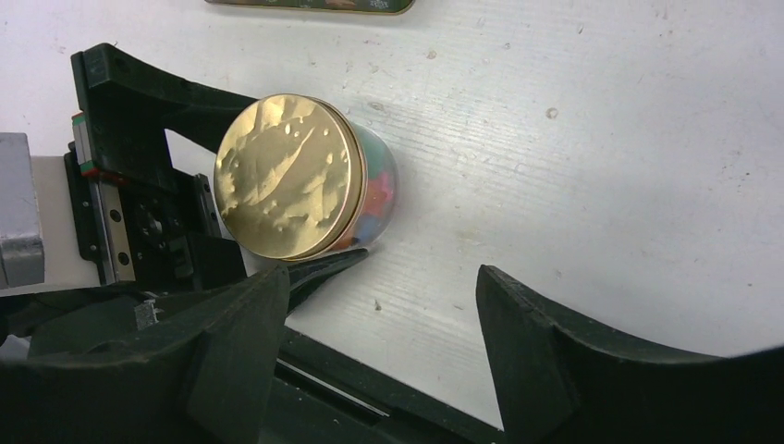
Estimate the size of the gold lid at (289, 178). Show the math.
True size ≈ 7.9 cm
Opposite edges: (278, 258), (301, 96)
Apparent size = sqrt((301 - 278)^2 + (258 - 96)^2) = 164 px
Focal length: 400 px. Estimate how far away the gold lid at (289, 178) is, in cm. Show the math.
Distance from the camera = focal length * true size / apparent size = 400 * 7.9 / 164 = 19.3 cm
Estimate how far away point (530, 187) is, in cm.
22.0
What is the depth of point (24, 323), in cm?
20.7
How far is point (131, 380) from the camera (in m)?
0.06
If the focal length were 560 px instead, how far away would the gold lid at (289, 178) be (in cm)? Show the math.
Distance from the camera = focal length * true size / apparent size = 560 * 7.9 / 164 = 27.0 cm
